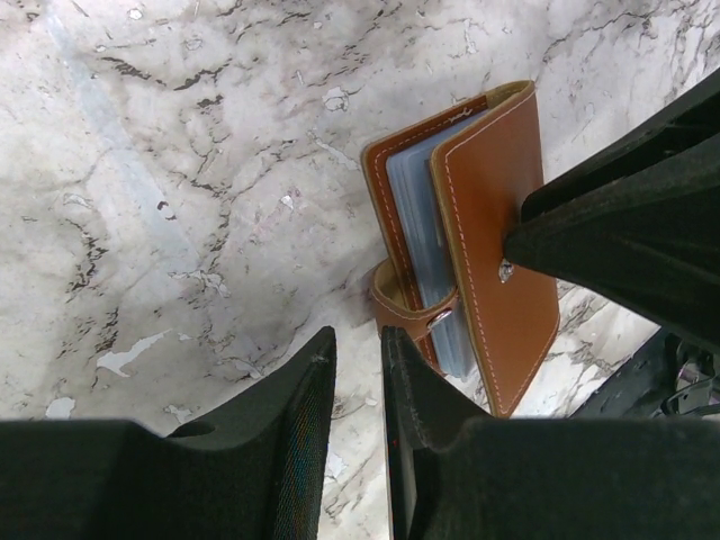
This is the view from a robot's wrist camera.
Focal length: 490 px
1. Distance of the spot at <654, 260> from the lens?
about 133 mm
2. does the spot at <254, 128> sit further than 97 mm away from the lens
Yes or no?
yes
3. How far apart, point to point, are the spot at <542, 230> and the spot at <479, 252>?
about 20 mm
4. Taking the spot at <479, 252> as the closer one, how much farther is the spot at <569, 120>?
about 61 mm
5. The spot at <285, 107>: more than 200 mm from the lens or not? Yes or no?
no
